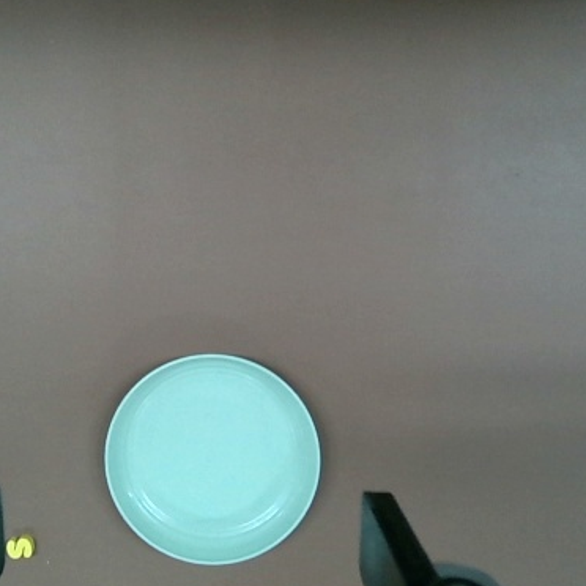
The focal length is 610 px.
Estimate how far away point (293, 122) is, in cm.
56.6
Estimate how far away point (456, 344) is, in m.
0.573
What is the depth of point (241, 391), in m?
0.574
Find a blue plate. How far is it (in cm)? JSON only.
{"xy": [211, 446], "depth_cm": 57.8}
